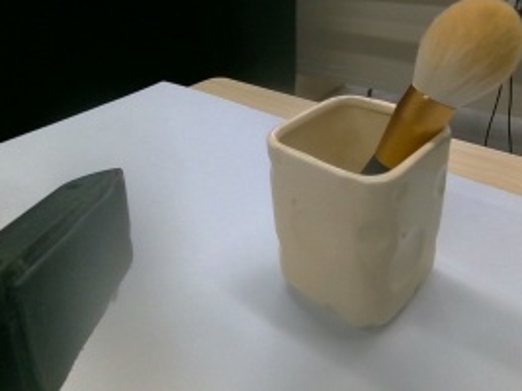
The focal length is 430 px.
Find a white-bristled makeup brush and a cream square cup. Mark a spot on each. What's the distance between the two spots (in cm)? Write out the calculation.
White-bristled makeup brush: at (470, 49), depth ~ 18.8 cm
Cream square cup: at (358, 221), depth ~ 20.2 cm
Difference in the image plane ~ 9.2 cm
Depth difference = 20.2 - 18.8 = 1.4 cm
Total distance = sqrt(difference in the image plane**2 + depth difference**2) = sqrt(9.2**2 + 1.4**2) = 9.3 cm
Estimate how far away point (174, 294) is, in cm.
28.2
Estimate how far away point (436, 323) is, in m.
0.248
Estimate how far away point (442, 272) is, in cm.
28.1
